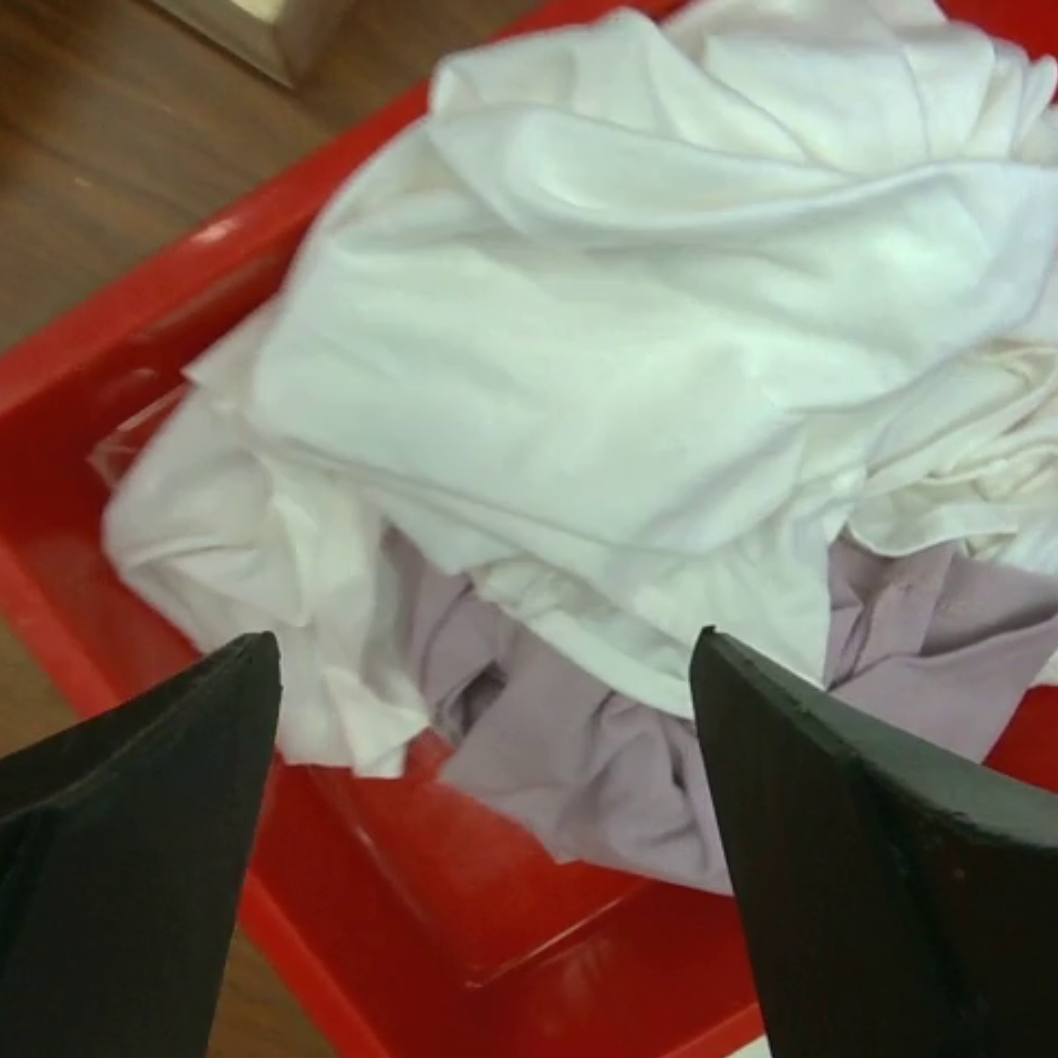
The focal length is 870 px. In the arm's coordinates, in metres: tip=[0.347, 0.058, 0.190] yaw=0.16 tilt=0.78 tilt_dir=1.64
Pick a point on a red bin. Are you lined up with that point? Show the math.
Red bin: pixel (56, 423)
Going straight down, the gripper lands at: (459, 574)
Error right in the image ≈ -0.118 m
Error up in the image ≈ 0.043 m
Image right, in the arm's axes = (cos(yaw), sin(yaw)) = (cos(0.16), sin(0.16)) = (0.987, 0.159)
Image up, in the arm's axes = (-sin(yaw), cos(yaw)) = (-0.159, 0.987)
Move = error right × image right + error up × image up = -0.118 × (0.987, 0.159) + 0.043 × (-0.159, 0.987) = (-0.123, 0.024) m
Goal = tip + move = (0.347, 0.058) + (-0.123, 0.024) = (0.224, 0.082) m
Distance to move = √((-0.123)² + 0.024²) = 0.125 m
Lined up (within 0.02 m)? 0.125 ≥ 0.02, so no
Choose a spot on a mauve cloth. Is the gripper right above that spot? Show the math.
Mauve cloth: pixel (607, 755)
Going straight down, the gripper lands at: (459, 574)
Error right in the image ≈ 0.045 m
Error up in the image ≈ -0.056 m
Image right, in the arm's axes = (cos(yaw), sin(yaw)) = (cos(0.16), sin(0.16)) = (0.987, 0.159)
Image up, in the arm's axes = (-sin(yaw), cos(yaw)) = (-0.159, 0.987)
Move = error right × image right + error up × image up = 0.045 × (0.987, 0.159) + (-0.056) × (-0.159, 0.987) = (0.053, -0.048) m
Goal = tip + move = (0.347, 0.058) + (0.053, -0.048) = (0.400, 0.010) m
Distance to move = √(0.053² + (-0.048)²) = 0.072 m
Lined up (within 0.02 m)? 0.072 ≥ 0.02, so no
